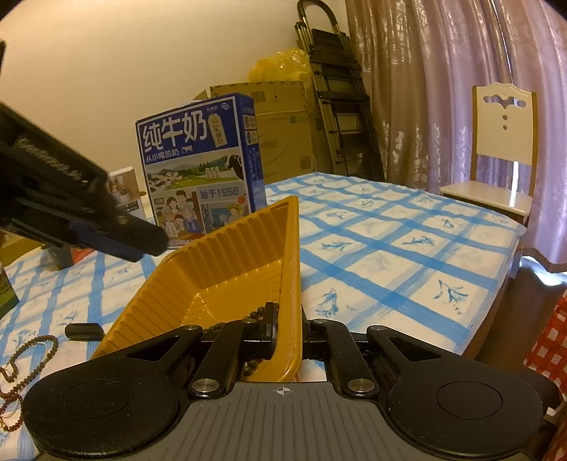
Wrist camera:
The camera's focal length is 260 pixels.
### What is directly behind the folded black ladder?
A wall and a curtain

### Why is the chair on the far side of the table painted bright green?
The chair is not bright green; it is a cream or pale wood colour.

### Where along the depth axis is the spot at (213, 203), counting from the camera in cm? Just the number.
47

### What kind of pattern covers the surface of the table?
Blue and white, with crossing bands and plant motifs

